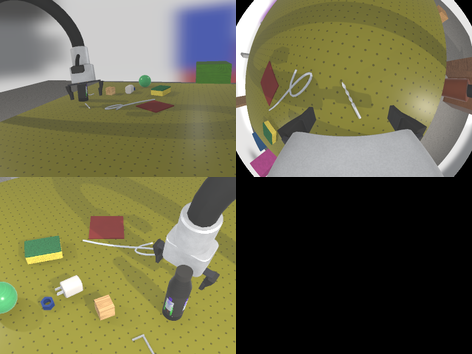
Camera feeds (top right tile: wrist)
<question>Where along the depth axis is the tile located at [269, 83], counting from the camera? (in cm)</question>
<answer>15.0</answer>
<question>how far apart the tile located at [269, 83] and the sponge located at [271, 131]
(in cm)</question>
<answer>16.1</answer>
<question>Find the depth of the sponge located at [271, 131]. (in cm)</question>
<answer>15.2</answer>
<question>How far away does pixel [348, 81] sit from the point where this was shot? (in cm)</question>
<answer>13.7</answer>
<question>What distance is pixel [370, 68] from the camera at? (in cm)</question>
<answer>13.2</answer>
